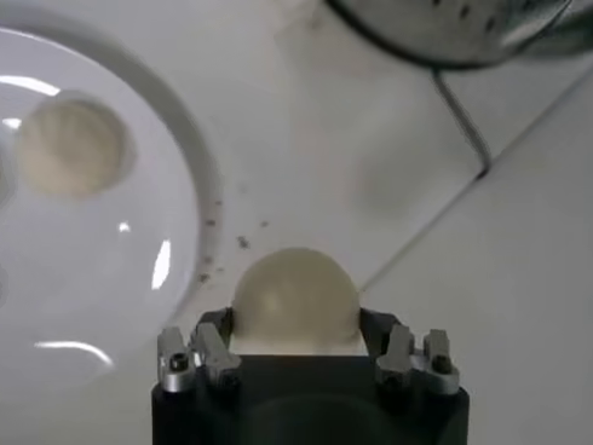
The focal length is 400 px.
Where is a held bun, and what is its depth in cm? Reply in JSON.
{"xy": [294, 299], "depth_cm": 22.9}
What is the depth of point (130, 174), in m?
0.366
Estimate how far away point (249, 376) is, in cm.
15.4
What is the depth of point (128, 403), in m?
0.442
